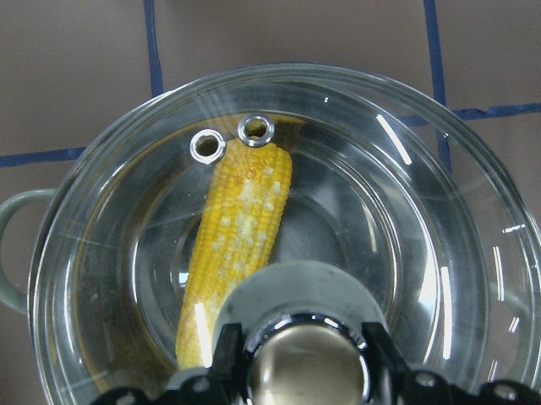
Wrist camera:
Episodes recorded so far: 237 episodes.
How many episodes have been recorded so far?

A total of 237 episodes have been recorded so far.

Ranking the corn seen at (237, 229) and the spot at (277, 239) by distance from the camera, which comes out farther?

The spot at (277, 239).

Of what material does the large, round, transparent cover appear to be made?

The cover appears to be made of glass, with a metal rim.

Check whether the distance from the camera to the spot at (291, 255) exceeds 400 millimetres. Reply YES or NO.

NO.

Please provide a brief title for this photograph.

Corn Beneath a Clear Lid

Work out how far the spot at (113, 253) is from the camera's viewpoint.

Roughly 225 millimetres.

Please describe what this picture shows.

The picture shows a yellow ear of corn inside a pot covered by a transparent lid, resting on a brownish-grey surface marked with blue lines.

